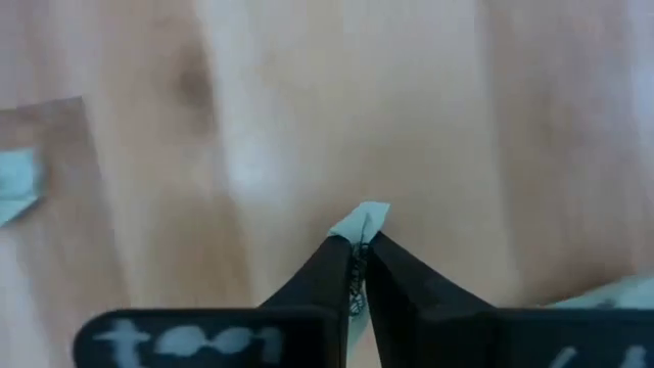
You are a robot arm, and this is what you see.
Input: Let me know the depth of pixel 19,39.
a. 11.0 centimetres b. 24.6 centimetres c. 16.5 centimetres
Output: a
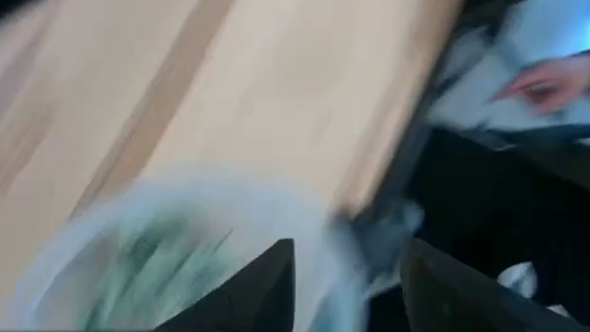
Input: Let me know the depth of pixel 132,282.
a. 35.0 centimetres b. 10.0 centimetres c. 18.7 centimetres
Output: c
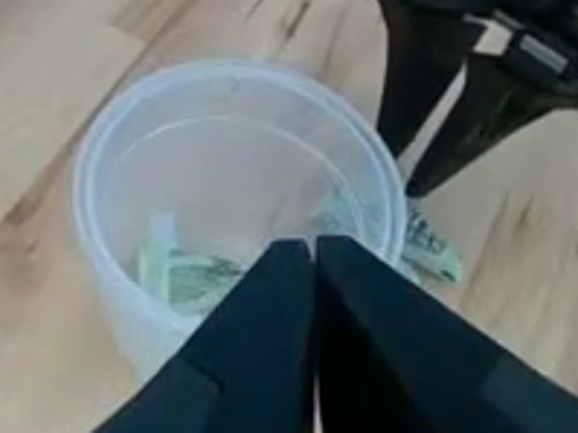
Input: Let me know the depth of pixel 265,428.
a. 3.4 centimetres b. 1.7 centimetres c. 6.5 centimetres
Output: c
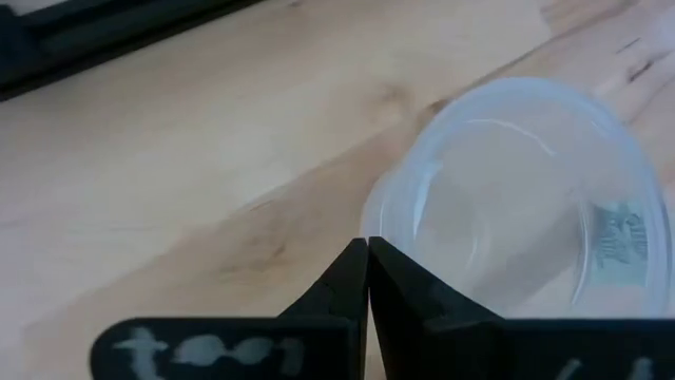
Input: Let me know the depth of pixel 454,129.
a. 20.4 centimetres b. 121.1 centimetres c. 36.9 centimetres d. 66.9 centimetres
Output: a
